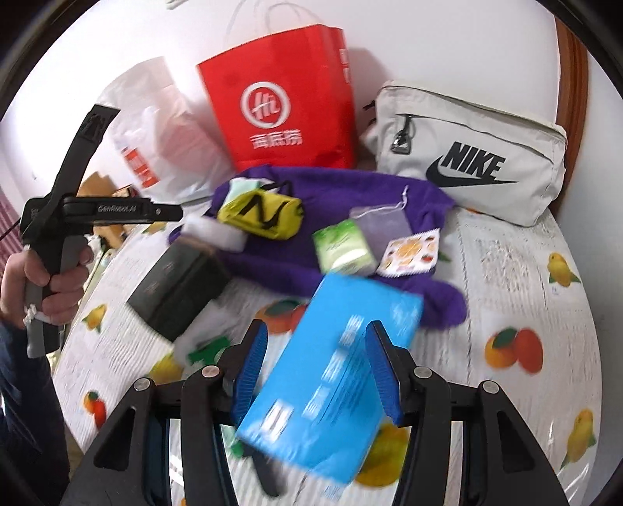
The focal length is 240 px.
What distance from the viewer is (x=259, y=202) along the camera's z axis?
0.332m

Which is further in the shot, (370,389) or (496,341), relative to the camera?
(496,341)

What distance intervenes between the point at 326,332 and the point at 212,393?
4.61 inches

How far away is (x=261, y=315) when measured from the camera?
0.851 ft

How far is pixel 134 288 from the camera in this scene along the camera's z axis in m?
0.326

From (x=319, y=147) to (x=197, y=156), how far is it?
237 millimetres

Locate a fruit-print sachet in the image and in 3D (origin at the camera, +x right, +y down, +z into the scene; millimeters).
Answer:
(411, 249), at (101, -16, 241)

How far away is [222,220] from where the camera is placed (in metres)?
0.307

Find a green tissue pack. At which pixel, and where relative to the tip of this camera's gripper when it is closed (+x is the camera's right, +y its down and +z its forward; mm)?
(343, 249), offset (27, -52, 122)

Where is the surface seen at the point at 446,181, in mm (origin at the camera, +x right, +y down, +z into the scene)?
(187, -120, 293)

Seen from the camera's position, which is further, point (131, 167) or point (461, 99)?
point (131, 167)

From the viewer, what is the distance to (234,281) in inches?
11.63

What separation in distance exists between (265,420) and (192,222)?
257mm

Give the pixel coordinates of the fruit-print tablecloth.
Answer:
[526, 280]

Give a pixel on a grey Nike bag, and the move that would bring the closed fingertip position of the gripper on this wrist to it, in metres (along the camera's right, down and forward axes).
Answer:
(471, 156), offset (0.212, -0.186, 0.125)

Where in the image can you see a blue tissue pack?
(335,374)

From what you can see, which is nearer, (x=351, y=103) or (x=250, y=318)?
(x=250, y=318)

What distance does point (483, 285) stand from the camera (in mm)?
229

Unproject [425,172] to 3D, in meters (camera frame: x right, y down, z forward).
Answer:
(0.159, -0.135, 0.306)

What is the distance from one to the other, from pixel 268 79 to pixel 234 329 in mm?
353

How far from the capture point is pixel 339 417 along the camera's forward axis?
0.426ft

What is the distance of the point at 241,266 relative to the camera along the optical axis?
0.273m
